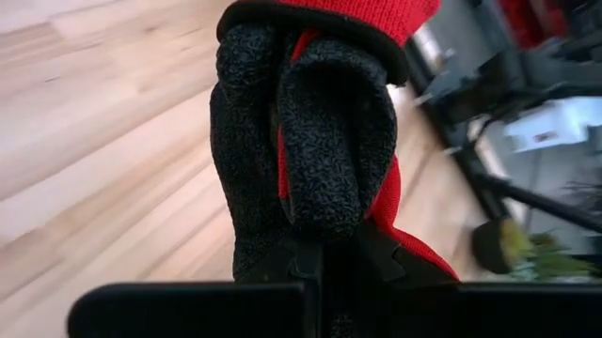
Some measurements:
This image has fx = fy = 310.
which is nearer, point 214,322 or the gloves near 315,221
point 214,322
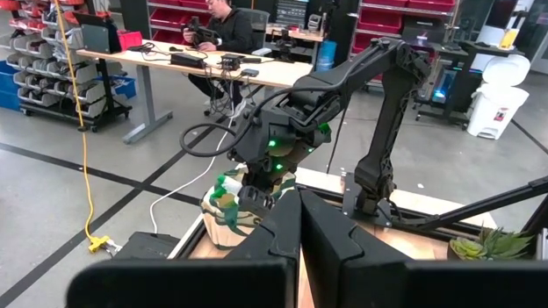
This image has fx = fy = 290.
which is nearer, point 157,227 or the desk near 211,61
point 157,227
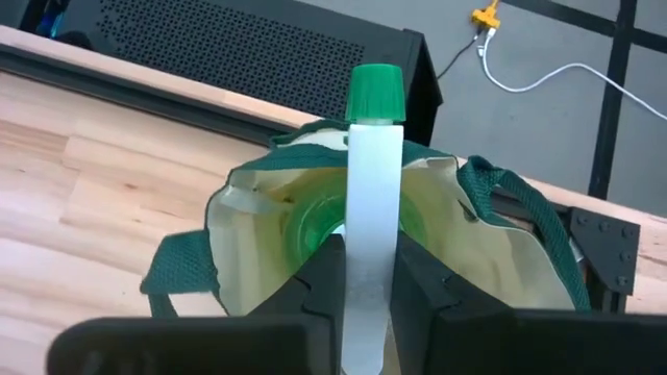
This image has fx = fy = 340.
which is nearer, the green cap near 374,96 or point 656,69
green cap near 374,96
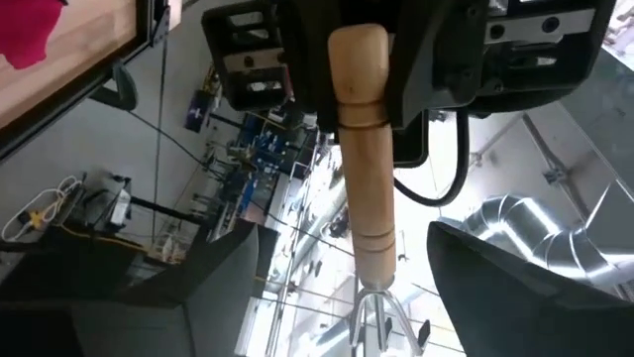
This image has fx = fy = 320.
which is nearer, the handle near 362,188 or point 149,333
point 149,333
